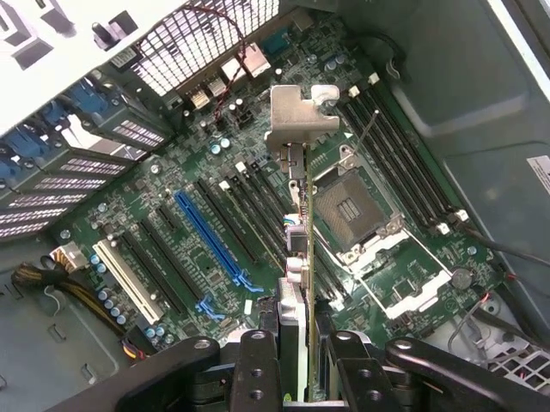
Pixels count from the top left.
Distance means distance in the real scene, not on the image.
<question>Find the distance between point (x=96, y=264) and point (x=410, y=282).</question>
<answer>11.3 inches</answer>
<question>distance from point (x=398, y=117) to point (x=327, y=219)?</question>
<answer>4.4 inches</answer>
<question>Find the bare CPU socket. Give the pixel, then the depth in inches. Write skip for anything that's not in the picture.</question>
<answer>(x=354, y=210), 12.0 inches</answer>
